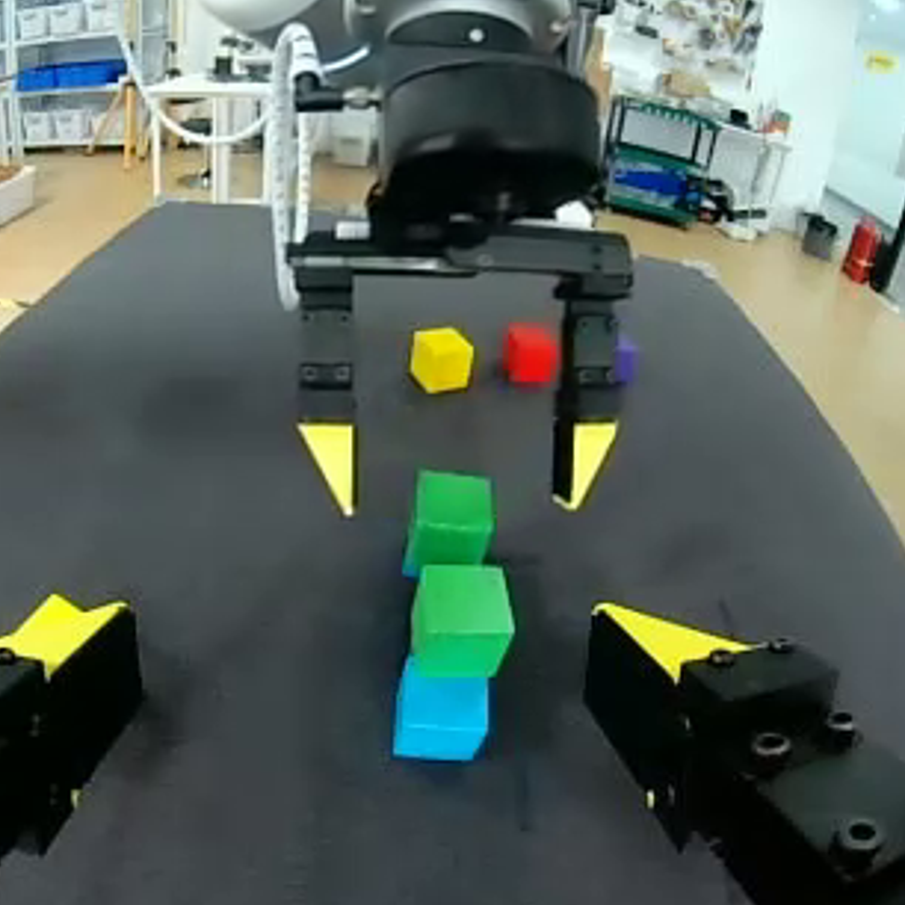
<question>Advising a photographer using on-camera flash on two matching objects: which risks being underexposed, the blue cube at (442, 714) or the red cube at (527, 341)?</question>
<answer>the red cube</answer>
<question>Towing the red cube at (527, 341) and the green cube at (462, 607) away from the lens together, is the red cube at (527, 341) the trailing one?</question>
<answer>no</answer>
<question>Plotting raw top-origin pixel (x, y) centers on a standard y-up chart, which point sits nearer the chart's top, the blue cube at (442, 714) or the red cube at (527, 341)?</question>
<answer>the blue cube</answer>
